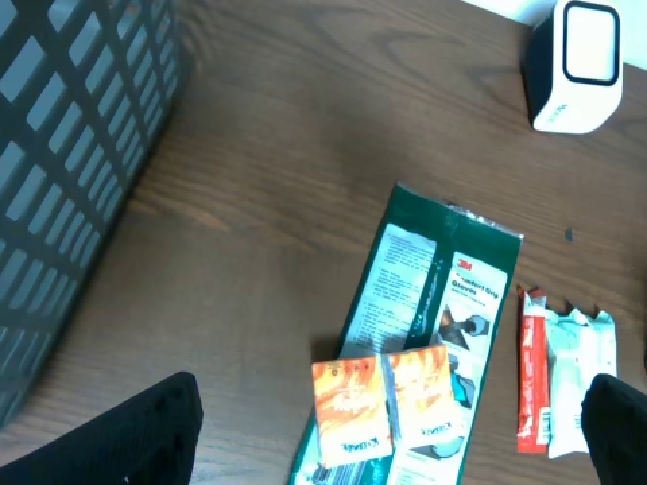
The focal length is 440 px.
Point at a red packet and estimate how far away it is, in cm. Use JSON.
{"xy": [534, 419], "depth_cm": 39.6}
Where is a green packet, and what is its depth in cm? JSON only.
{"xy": [432, 291], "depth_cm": 40.6}
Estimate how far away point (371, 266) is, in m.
0.402
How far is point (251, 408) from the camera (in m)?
0.348
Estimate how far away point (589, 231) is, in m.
0.484
